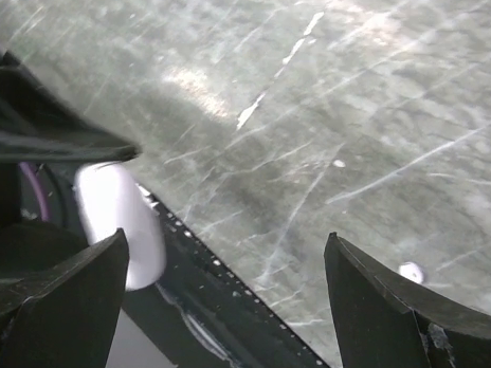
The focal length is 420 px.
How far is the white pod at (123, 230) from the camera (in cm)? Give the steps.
True size ~ 5.2 cm
Edge pixels: (84, 166), (155, 280)
Size in pixels = sqrt((155 - 84)**2 + (280 - 166)**2) = 134 px
Distance = focal length * true size / size in pixels = 420 * 5.2 / 134 = 16.3 cm
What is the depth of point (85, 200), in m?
0.155
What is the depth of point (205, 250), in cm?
37.9
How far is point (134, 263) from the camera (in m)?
0.157
